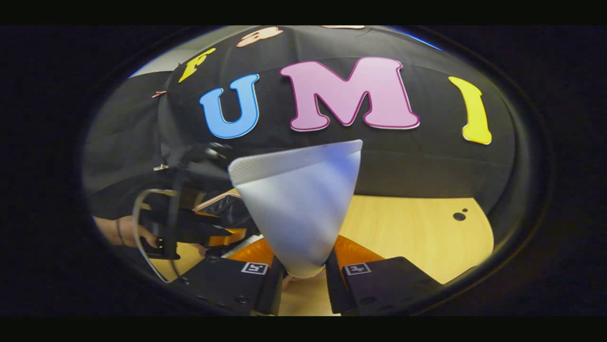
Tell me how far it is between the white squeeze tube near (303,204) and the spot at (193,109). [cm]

80.2 centimeters

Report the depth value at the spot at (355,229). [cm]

36.5 centimeters

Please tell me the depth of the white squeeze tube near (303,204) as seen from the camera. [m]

0.056 meters

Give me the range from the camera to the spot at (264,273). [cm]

6.3 centimeters

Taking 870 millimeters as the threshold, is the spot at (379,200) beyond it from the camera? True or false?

false

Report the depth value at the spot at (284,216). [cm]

5.5 centimeters

